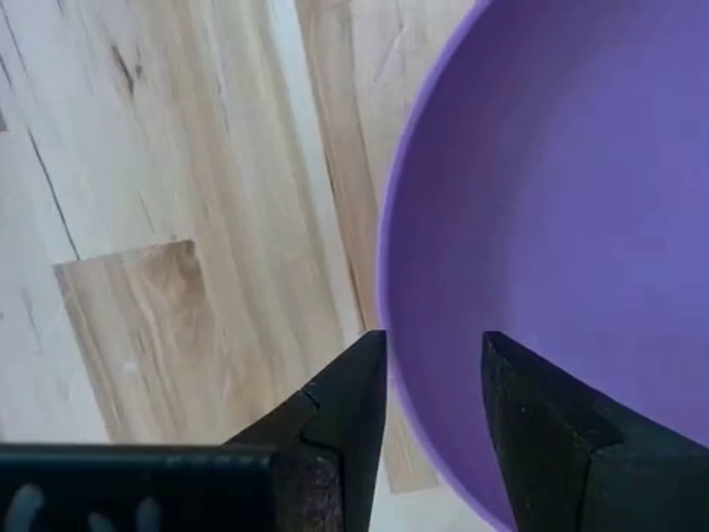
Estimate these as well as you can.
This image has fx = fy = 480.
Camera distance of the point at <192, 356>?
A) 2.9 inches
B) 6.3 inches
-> B)
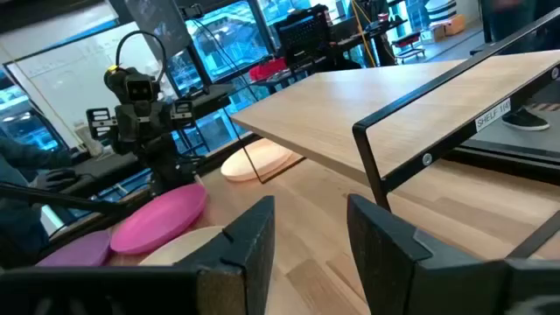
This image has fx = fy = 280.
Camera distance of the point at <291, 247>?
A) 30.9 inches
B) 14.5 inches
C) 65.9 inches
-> B)
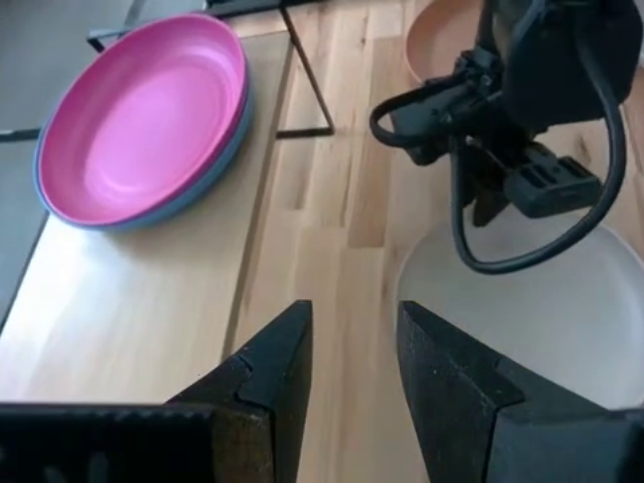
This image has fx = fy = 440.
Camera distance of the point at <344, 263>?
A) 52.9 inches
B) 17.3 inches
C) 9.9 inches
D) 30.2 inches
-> B)
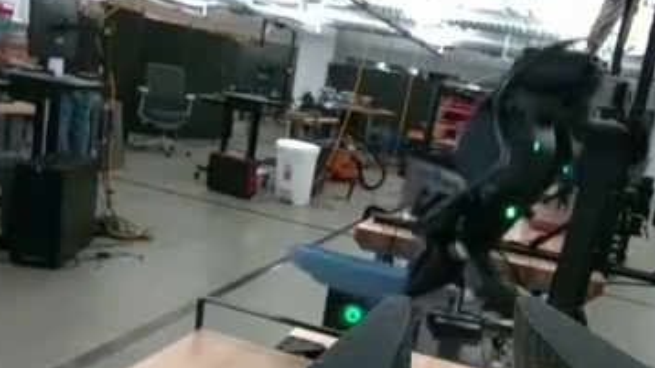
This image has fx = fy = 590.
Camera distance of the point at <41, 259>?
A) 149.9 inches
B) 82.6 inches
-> A)
